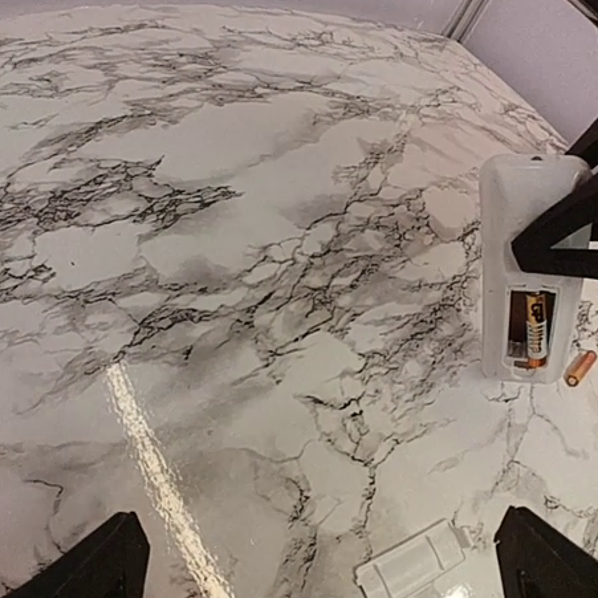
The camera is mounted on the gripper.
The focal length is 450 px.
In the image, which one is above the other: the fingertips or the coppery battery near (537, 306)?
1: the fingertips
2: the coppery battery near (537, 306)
2

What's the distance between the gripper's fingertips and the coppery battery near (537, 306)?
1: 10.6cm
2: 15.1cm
2

